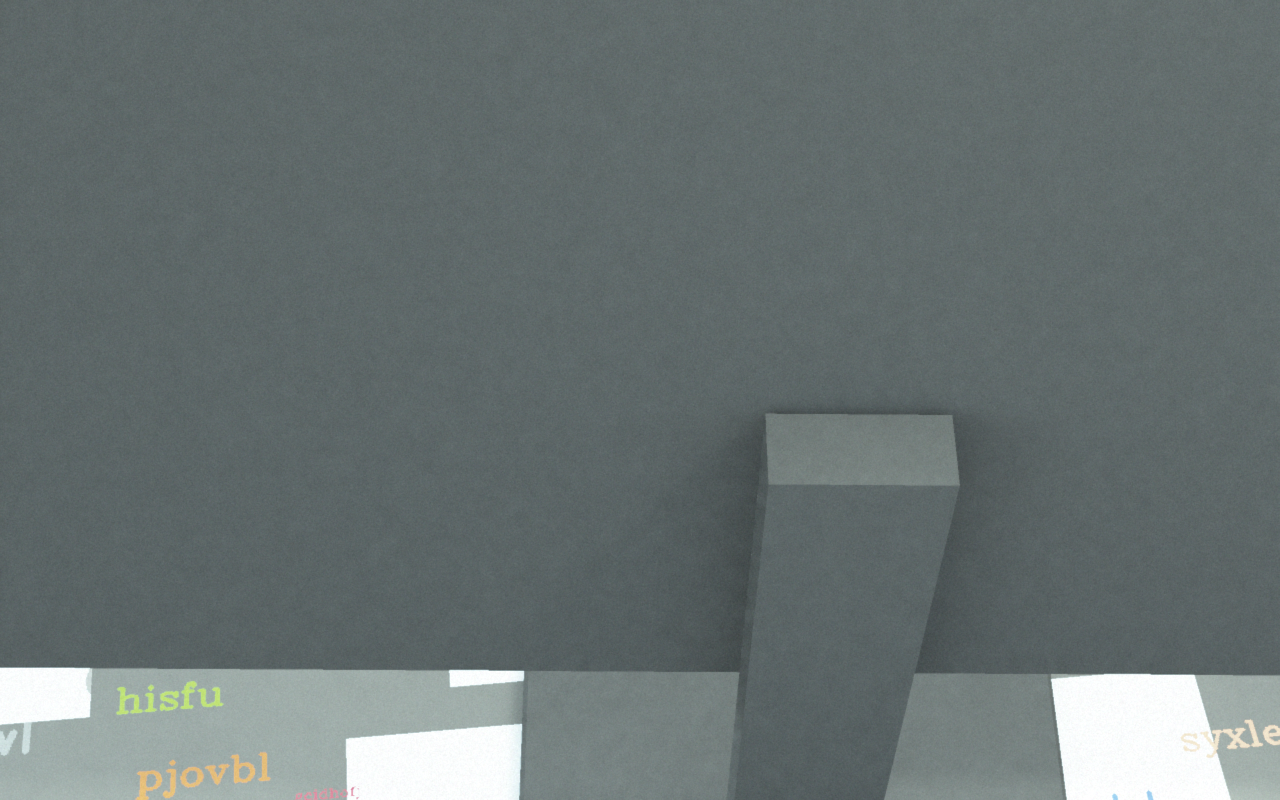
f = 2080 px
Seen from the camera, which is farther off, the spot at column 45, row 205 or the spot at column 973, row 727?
The spot at column 973, row 727.

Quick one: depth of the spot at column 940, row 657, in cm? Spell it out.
Seventy-three centimetres.

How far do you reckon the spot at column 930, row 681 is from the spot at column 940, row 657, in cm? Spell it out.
Fourteen centimetres.

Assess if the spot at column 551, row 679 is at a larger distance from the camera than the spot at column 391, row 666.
Yes.

